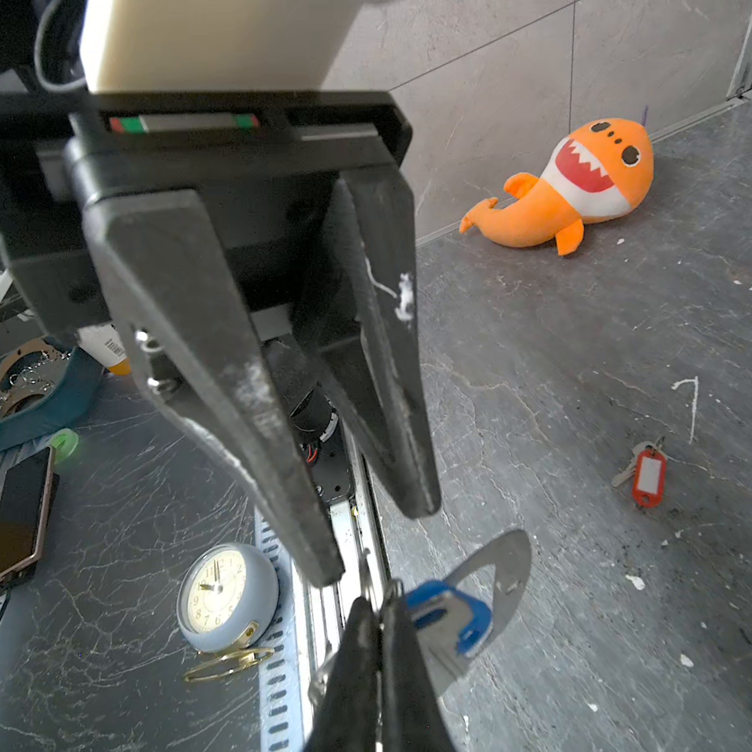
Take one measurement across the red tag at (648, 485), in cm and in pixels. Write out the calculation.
Actual size ≈ 5.0 cm
Endpoints: (646, 507), (653, 448)
Size in pixels = √((653 - 646)² + (507 - 448)²) = 59 px
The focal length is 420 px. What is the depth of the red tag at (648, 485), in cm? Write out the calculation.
Depth = focal length × actual size / size in pixels = 420 × 5.0 / 59 = 35.6 cm
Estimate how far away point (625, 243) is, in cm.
52.2
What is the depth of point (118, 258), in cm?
7.5
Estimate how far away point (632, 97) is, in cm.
64.7
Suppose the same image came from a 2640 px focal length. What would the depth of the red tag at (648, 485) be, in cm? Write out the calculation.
Depth = focal length × actual size / size in pixels = 2640 × 5.0 / 59 = 223.7 cm
